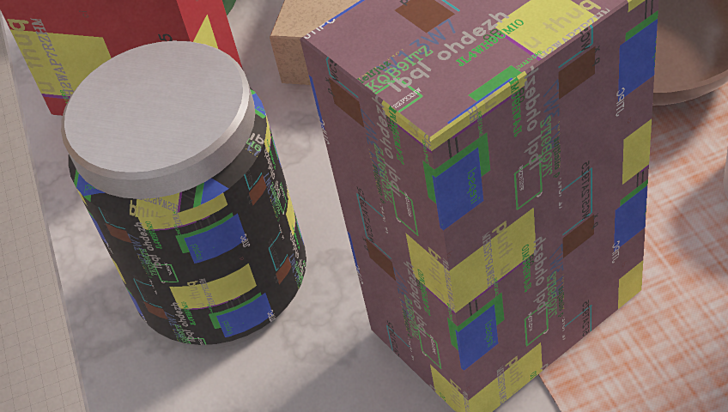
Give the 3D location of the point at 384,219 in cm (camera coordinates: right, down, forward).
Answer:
(0.7, 0.5, 42.3)

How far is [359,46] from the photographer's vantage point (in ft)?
1.25

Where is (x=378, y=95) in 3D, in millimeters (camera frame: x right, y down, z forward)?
(4, -34, 366)

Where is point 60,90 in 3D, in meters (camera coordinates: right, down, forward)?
(-0.157, -0.060, 0.619)

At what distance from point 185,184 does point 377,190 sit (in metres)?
0.08

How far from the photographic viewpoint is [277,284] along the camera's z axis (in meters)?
0.51

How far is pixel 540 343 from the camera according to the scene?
47.7cm

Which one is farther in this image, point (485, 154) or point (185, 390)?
point (185, 390)

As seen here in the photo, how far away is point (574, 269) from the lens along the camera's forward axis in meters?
0.46

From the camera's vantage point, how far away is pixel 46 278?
1.77 m

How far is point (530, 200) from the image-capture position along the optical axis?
40.8 centimetres

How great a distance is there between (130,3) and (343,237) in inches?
5.77

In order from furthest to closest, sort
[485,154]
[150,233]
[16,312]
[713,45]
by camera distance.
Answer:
[16,312], [713,45], [150,233], [485,154]

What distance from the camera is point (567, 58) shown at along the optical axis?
0.37 m

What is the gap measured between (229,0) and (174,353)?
229 millimetres

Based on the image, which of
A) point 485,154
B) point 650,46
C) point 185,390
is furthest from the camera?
point 185,390

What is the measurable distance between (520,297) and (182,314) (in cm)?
14.8

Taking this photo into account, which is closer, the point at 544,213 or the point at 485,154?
the point at 485,154

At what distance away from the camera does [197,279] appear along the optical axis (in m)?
0.48

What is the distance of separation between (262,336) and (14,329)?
127.9 cm

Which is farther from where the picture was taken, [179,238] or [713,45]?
[713,45]

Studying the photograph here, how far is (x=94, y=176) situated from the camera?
0.45 m

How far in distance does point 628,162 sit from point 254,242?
153 millimetres
